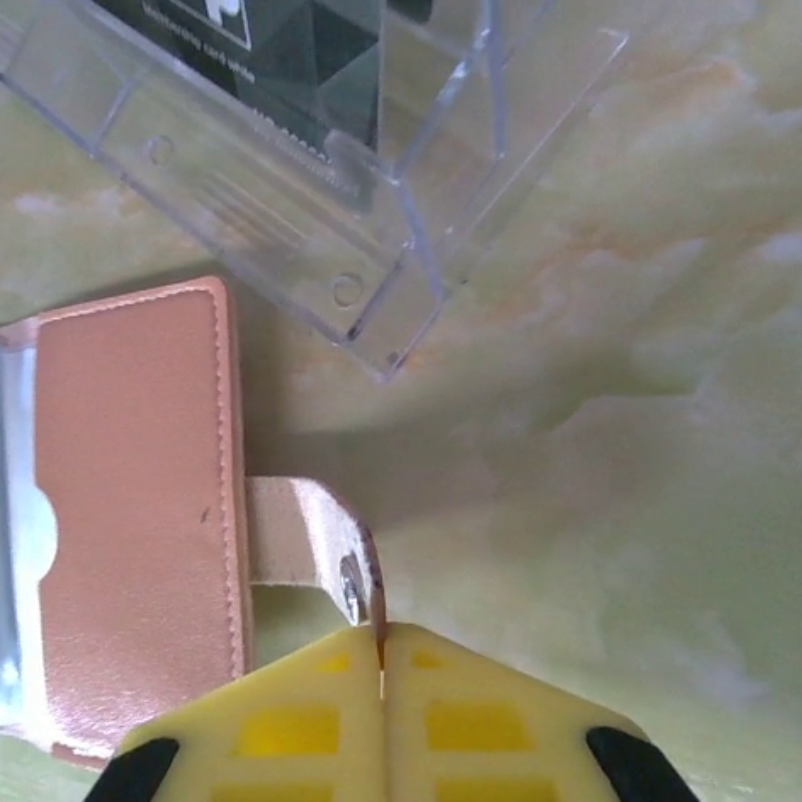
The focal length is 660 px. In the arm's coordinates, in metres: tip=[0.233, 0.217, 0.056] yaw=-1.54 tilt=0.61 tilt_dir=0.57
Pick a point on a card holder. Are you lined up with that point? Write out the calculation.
Card holder: pixel (135, 519)
Spot straight below the gripper: (454, 594)
Error right in the picture ≈ -0.065 m
Error up in the picture ≈ 0.017 m
Picture right, in the arm's axes = (cos(yaw), sin(yaw)) = (cos(-1.54), sin(-1.54)) = (0.031, -1.000)
Picture up, in the arm's axes = (-sin(yaw), cos(yaw)) = (1.000, 0.031)
Move = error right × picture right + error up × picture up = -0.065 × (0.031, -1.000) + 0.017 × (1.000, 0.031) = (0.015, 0.066) m
Target = tip + move = (0.233, 0.217) + (0.015, 0.066) = (0.248, 0.283) m
Distance to move = √(0.015² + 0.066²) = 0.068 m
Lined up (within 0.02 m)? 0.068 ≥ 0.02, so no
